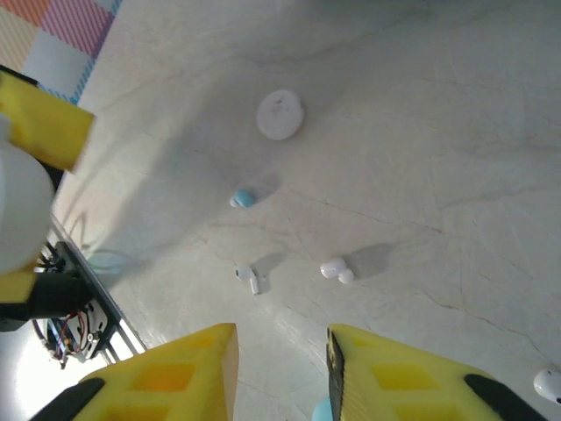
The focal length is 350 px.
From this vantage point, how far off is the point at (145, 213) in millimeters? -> 449 mm.
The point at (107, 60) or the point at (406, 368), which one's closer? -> The point at (406, 368).
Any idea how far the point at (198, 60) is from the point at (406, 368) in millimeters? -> 456 mm.
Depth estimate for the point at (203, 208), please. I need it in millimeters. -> 391 mm.
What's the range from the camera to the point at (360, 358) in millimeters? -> 70 mm.
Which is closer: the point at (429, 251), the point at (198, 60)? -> The point at (429, 251).
